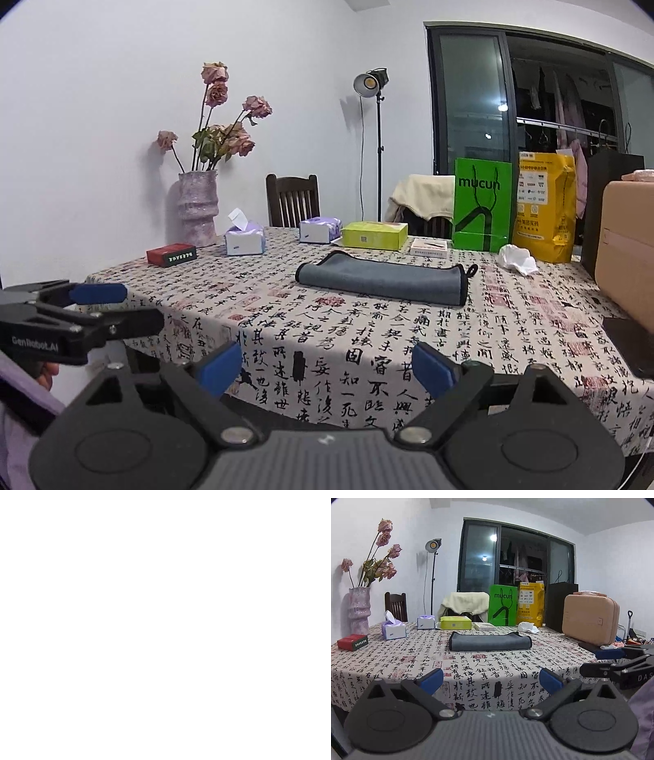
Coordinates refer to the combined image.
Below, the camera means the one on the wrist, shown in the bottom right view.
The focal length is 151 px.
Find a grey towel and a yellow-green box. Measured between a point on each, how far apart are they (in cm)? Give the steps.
Grey towel: at (489, 641), depth ~ 52.3 cm
Yellow-green box: at (456, 622), depth ~ 80.8 cm
Difference across the image ~ 20.4 cm
Depth difference = 80.8 - 52.3 = 28.5 cm
Straight-line distance = sqrt(difference across the image**2 + depth difference**2) = sqrt(20.4**2 + 28.5**2) = 35.0 cm
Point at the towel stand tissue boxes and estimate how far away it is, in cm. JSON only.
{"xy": [393, 630], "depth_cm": 54.2}
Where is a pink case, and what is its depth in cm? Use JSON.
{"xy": [591, 618], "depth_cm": 60.4}
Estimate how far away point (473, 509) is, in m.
1.97
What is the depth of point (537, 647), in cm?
58.0
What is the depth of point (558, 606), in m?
0.92
